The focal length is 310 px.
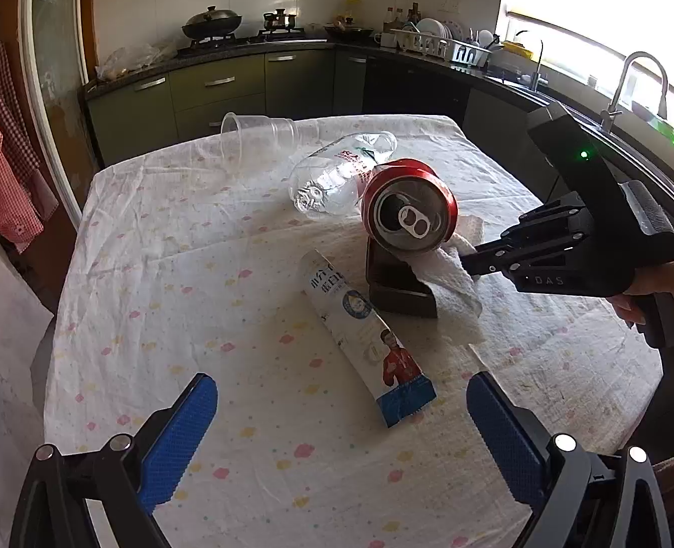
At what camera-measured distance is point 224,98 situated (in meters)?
1.252

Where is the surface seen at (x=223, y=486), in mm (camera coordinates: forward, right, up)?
(133, -64, -116)

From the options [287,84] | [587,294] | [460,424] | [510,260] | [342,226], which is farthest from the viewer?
[287,84]

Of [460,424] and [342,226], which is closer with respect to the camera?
[460,424]

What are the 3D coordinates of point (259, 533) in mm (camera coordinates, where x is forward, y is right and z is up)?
(116, -42, -135)

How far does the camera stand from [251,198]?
31.6cm

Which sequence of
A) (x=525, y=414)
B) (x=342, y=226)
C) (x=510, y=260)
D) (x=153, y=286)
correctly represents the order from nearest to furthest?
1. (x=525, y=414)
2. (x=510, y=260)
3. (x=153, y=286)
4. (x=342, y=226)

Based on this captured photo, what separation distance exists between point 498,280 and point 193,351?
0.255m

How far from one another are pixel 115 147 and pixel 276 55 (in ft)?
2.918

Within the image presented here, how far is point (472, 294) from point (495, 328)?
47mm

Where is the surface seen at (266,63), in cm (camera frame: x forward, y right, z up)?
(123.0, -34.4, 103.8)

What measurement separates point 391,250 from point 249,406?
0.439 feet

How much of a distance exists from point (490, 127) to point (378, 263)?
93.5 centimetres

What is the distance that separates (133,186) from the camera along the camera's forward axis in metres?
0.321

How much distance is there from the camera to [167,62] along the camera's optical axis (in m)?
1.068

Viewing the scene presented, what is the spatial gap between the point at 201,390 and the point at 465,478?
0.504ft

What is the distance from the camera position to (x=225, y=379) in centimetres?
17.9

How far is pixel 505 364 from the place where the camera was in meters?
0.195

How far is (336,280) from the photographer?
0.661ft

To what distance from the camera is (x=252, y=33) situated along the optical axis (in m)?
1.358

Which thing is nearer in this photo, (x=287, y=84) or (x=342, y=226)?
(x=342, y=226)

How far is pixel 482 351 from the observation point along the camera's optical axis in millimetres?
202

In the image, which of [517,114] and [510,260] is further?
[517,114]
